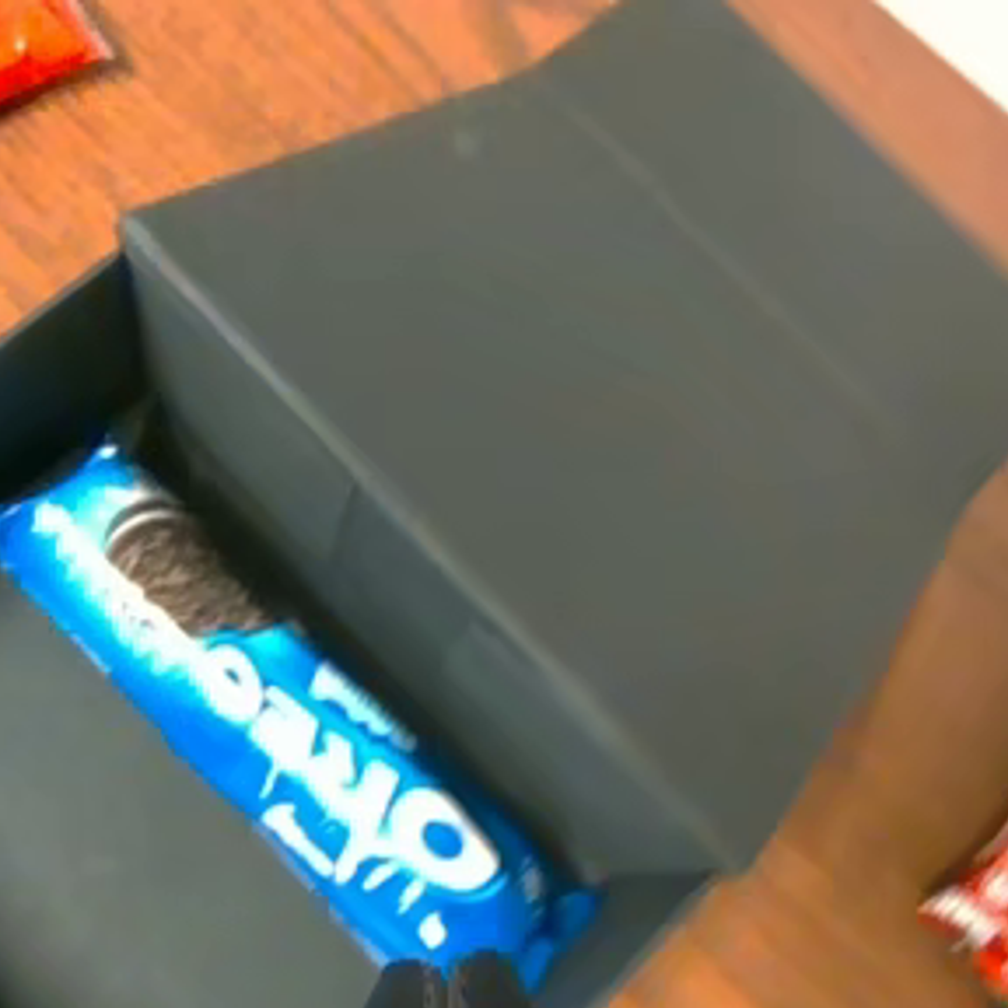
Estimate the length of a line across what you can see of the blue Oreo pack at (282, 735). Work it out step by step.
Actual span ≈ 17.1 cm
Edges: (31, 497), (536, 976)
Span in pixels = √((536 - 31)² + (976 - 497)²) = 696 px
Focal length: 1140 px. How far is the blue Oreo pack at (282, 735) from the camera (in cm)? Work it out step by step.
Depth = focal length · actual span / span in pixels = 1140 · 17.1 / 696 = 28.0 cm
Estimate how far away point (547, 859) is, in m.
0.315
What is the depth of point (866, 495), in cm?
34.7
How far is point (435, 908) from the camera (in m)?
0.276
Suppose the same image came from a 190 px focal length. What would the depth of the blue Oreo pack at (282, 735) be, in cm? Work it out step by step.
Depth = focal length · actual span / span in pixels = 190 · 17.1 / 696 = 4.7 cm
